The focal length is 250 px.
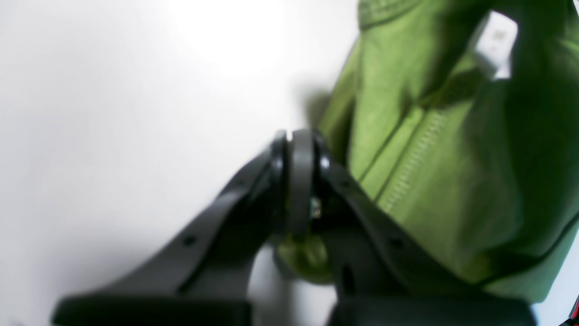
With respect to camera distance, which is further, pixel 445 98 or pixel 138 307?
pixel 445 98

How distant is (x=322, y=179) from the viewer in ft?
0.296

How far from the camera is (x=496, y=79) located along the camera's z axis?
147mm

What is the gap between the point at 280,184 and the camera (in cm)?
9.5

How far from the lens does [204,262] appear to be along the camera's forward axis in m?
0.057

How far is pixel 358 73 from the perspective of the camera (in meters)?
0.125

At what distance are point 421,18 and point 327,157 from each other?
10.1 cm

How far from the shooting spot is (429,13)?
132 millimetres

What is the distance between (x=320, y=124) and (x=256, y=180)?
53mm

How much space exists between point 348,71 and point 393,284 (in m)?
0.103

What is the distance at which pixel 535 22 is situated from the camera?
15.1 cm

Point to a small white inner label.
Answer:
(495, 40)

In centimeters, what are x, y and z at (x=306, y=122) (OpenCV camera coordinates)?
(0.6, -2.2, 12.5)

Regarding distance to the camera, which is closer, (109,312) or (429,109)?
(109,312)

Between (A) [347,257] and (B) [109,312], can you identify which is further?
(A) [347,257]

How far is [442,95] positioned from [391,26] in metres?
0.048

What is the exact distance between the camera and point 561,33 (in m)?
0.153

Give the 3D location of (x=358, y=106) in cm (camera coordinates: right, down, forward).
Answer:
(3.2, -3.0, 12.3)
